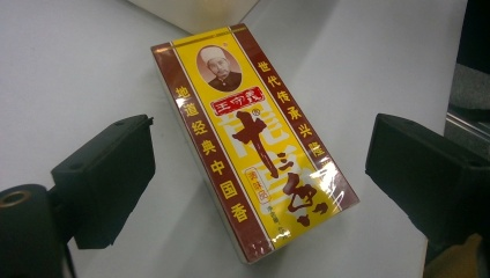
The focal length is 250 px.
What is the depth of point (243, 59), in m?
0.141
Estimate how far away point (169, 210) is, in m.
0.123
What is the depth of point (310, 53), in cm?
18.5
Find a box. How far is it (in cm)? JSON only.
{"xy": [280, 187], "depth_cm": 11.2}
